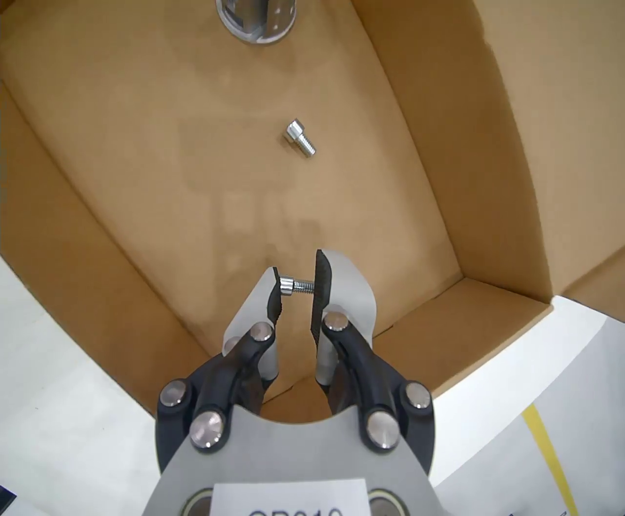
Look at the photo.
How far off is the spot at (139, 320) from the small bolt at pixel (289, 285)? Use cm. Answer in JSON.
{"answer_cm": 9.1}
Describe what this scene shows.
A two-fingered gripper reaches into an open cardboard box, with a small metal screw between its fingertips. Another metal screw lies on the bottom of the box, and a shiny, rounded object is partly visible at the top edge. The box rests on a pale surface, with a yellow stripe off to the right.
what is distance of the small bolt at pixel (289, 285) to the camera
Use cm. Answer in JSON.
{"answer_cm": 11.6}
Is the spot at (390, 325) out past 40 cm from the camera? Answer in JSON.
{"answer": false}
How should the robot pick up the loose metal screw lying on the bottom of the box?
Line the fingertips up on either side of it and close them gently, keeping clear of the cardboard floor.
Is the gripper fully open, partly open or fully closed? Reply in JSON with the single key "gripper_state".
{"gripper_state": "partly open"}
